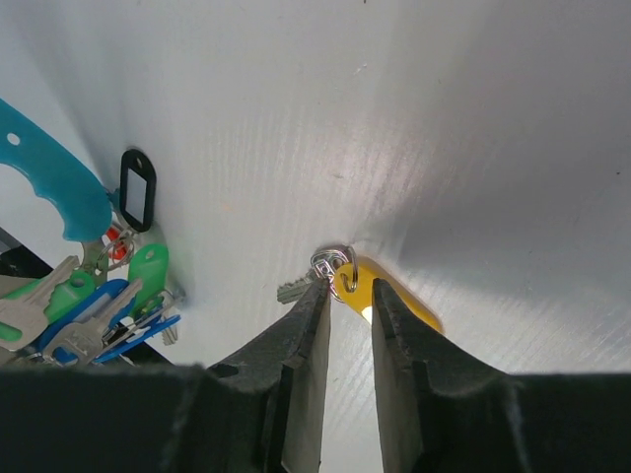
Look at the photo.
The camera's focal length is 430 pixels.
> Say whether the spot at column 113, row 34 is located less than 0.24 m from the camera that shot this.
Yes
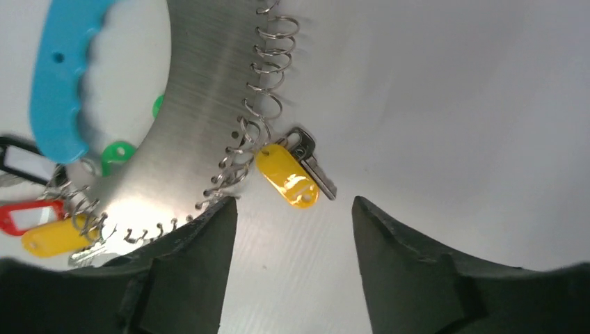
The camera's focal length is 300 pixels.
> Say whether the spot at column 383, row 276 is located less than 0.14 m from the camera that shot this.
Yes
